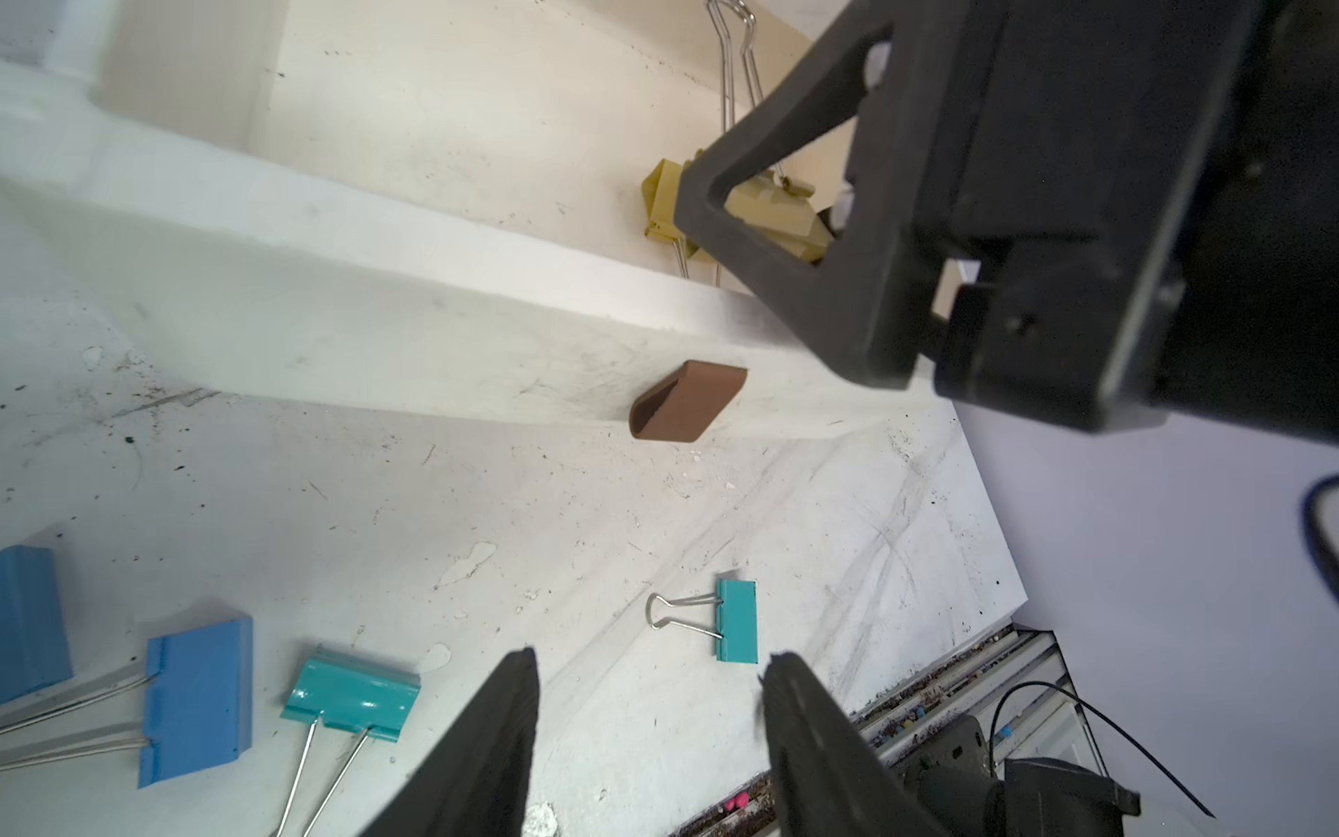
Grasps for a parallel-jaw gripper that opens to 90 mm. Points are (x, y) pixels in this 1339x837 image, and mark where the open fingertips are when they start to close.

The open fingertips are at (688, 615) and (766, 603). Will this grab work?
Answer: Yes

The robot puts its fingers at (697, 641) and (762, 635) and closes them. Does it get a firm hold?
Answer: Yes

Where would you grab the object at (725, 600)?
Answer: [[696, 637], [762, 624]]

